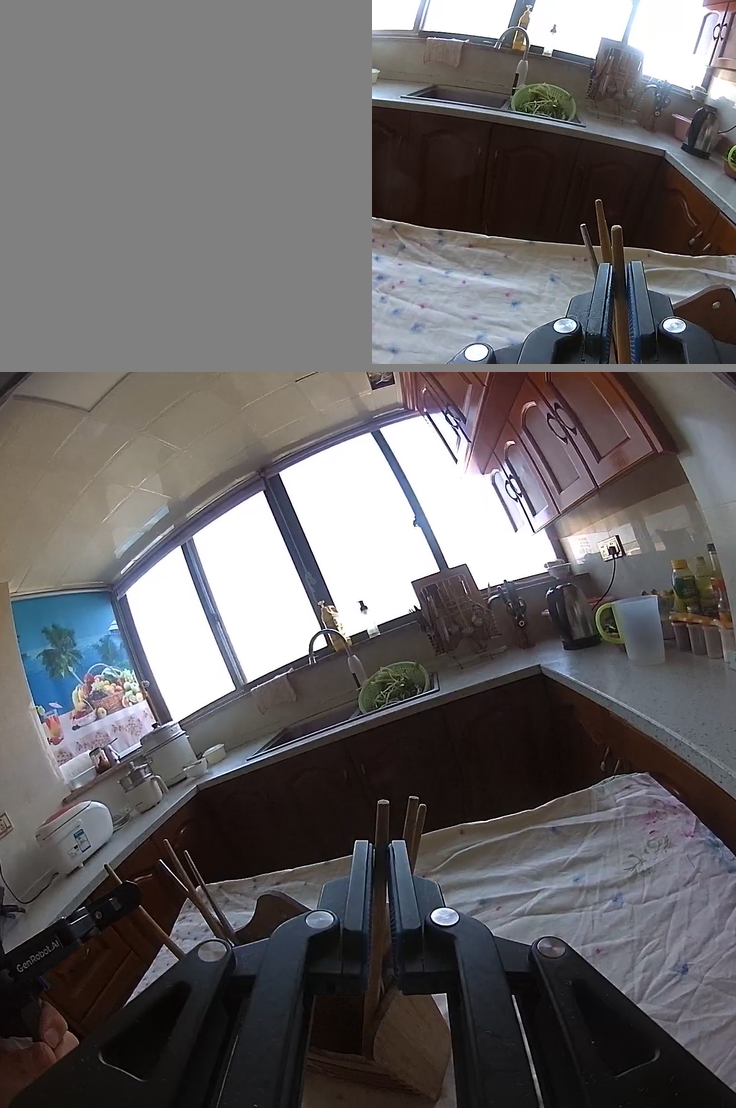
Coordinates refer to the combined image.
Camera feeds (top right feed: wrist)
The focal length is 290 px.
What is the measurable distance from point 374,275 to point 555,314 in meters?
0.257

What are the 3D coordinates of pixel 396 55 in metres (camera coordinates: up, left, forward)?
(0.737, 0.968, 1.404)

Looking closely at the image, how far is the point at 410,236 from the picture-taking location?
1.331 feet

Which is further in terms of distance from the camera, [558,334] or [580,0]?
[580,0]

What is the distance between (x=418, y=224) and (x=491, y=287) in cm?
102.4

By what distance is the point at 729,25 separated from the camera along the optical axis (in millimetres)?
1149

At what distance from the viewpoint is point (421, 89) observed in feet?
4.125

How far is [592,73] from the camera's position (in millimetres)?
1396

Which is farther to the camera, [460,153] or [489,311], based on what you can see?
[460,153]

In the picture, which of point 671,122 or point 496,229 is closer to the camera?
point 496,229

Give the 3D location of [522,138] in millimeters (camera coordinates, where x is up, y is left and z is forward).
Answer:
(166, 123, 1101)

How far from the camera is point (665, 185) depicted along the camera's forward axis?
43.14 inches

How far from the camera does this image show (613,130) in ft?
4.075

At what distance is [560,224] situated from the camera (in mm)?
1266

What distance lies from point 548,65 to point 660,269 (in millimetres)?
1331

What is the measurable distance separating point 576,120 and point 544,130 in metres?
0.223

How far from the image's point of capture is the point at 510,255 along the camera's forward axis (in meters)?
0.420
